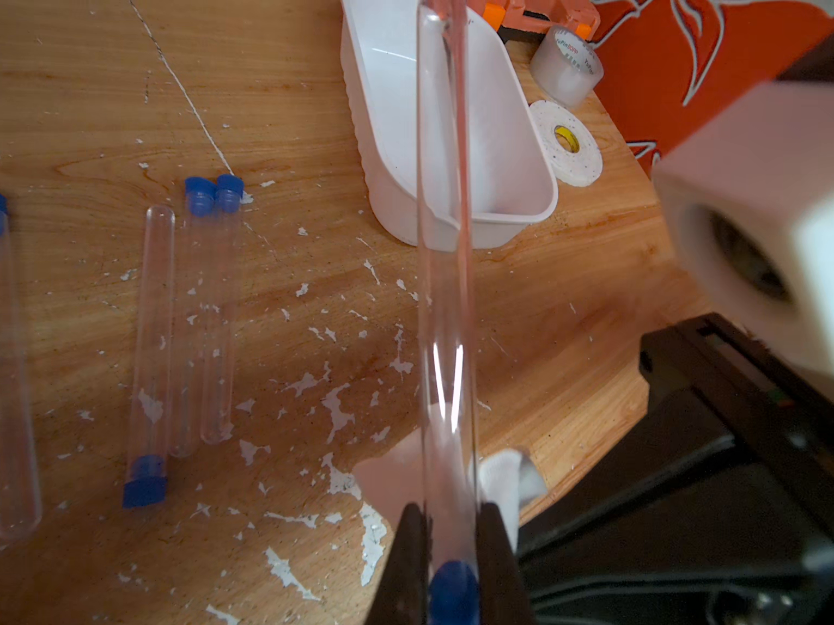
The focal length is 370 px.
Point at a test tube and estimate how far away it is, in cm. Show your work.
Location: (153, 351)
Opposite edges: (143, 506), (166, 206)
Apparent size = sqrt((166 - 143)^2 + (506 - 206)^2) = 301 px
Physical size: about 16.4 cm
Distance = focal length * physical size / apparent size = 370 * 16.4 / 301 = 20.2 cm
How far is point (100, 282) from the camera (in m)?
0.204
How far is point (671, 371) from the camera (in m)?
0.120
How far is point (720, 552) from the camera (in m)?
0.082
